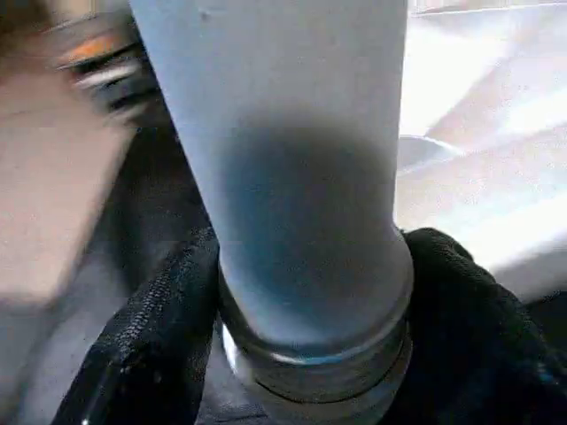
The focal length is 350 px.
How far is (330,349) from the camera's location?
2.96 inches

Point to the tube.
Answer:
(301, 176)
